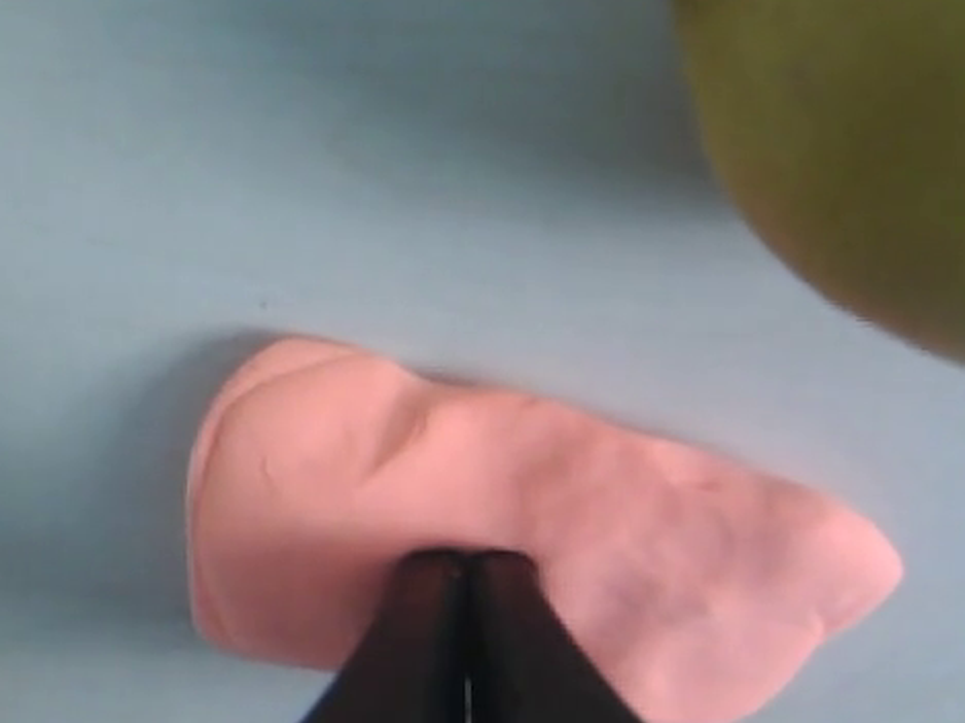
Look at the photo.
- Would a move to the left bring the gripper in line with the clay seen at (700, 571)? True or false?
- false
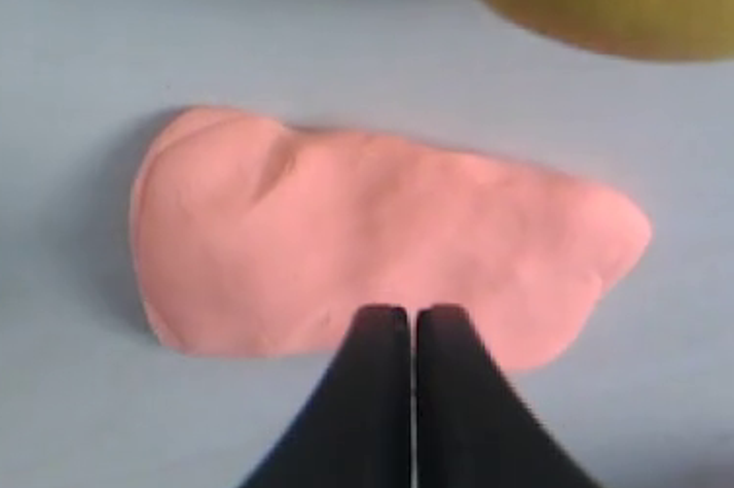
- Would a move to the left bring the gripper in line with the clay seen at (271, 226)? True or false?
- true
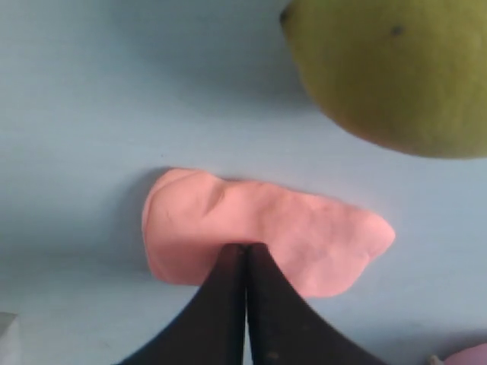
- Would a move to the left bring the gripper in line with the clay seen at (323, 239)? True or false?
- false
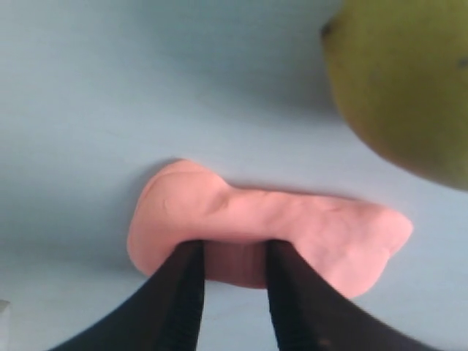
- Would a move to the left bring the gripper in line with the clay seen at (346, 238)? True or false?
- false
